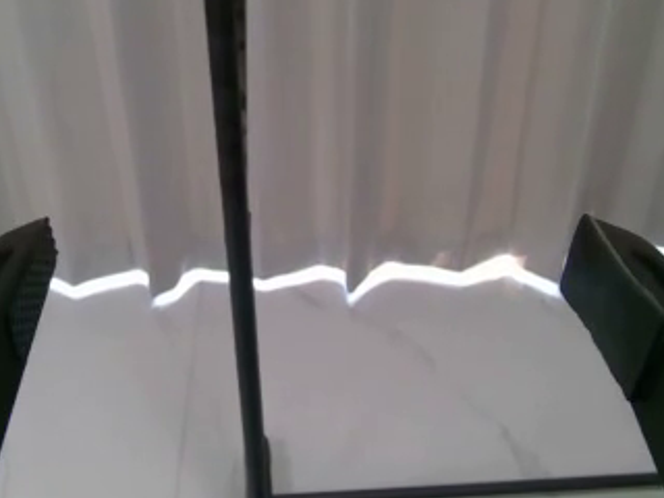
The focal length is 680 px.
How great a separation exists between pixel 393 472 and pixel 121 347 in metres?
0.55

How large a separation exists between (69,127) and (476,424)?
0.85m

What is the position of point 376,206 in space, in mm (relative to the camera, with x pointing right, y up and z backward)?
(79, 79, -1288)

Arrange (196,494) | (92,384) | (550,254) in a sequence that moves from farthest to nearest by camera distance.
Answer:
(550,254)
(92,384)
(196,494)

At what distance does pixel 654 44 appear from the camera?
119.4 cm

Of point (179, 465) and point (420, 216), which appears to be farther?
point (420, 216)

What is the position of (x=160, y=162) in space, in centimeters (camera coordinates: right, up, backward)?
(-31.3, 15.6, -120.1)

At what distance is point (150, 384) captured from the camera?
1.15m

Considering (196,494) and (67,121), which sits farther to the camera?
(67,121)

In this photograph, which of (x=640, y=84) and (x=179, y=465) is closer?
(x=179, y=465)

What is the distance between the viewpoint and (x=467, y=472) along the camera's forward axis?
1036 millimetres

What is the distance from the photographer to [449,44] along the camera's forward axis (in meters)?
1.16

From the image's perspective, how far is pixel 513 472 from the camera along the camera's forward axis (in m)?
1.04

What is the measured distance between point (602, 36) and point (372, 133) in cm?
40.7

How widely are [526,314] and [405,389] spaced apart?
334mm

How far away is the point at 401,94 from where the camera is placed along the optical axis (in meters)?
1.19

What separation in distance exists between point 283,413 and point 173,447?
0.618ft

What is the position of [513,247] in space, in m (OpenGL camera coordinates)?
(0.352, 0.001, -1.375)

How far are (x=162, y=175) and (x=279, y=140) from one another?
8.76 inches

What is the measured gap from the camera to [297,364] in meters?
1.22

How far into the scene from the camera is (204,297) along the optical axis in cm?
134.0

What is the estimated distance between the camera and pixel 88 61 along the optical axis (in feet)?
3.59

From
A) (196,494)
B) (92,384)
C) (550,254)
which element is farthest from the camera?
(550,254)
